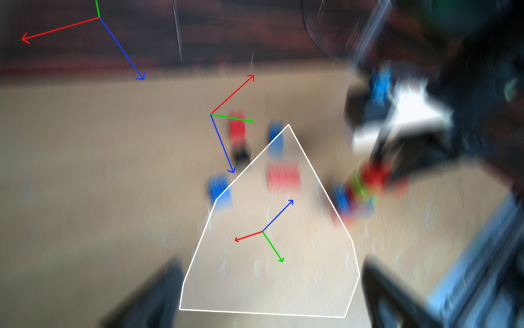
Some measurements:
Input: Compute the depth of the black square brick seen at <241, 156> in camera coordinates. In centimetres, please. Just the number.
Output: 36.1
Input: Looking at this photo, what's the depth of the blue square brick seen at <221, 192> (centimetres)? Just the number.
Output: 30.6
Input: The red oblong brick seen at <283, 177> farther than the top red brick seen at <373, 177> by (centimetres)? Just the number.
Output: 9.5
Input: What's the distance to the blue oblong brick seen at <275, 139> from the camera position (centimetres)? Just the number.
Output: 41.0
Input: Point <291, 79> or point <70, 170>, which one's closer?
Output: point <70, 170>
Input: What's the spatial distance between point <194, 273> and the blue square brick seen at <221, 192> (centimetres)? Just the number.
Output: 11.3
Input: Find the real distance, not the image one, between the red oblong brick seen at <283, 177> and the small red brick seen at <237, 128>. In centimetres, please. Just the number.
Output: 13.7
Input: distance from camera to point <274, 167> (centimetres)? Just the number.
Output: 36.2
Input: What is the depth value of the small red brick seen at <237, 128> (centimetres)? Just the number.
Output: 38.5
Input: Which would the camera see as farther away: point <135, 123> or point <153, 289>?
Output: point <135, 123>
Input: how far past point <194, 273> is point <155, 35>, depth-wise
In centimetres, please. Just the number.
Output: 20.9
